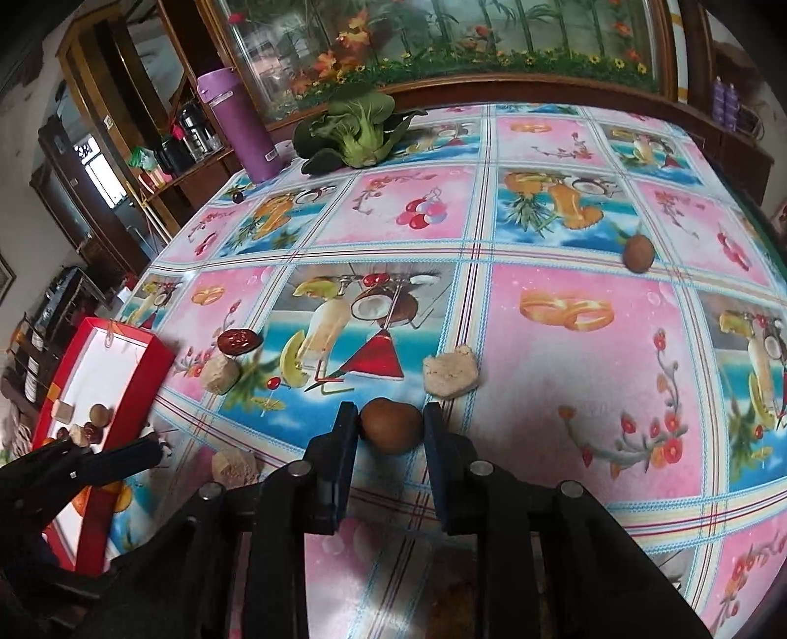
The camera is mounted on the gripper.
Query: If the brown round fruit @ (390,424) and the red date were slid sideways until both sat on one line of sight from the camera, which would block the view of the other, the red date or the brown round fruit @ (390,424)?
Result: the brown round fruit
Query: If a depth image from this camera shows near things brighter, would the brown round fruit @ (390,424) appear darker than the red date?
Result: no
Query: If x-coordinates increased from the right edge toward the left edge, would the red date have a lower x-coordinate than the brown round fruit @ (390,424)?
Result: no
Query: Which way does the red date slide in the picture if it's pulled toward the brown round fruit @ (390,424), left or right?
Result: right
